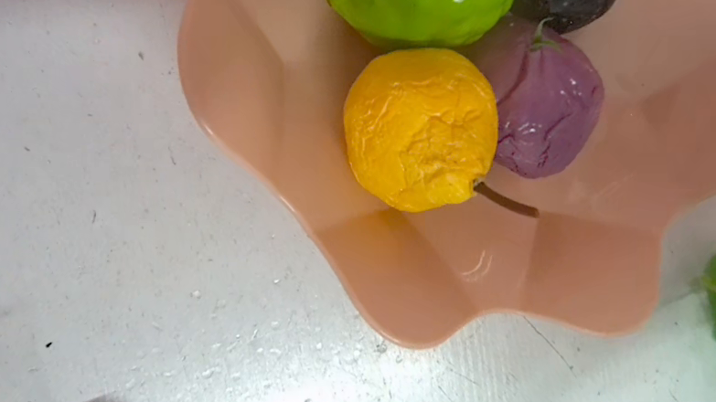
In standard image coordinates, is the x value of the purple fruit at (541, 73) greater than half the image width? Yes.
Would a rightward swipe starting at the yellow fruit at (419, 108), as seen by the camera, head toward the purple fruit at (541, 73)? Yes.
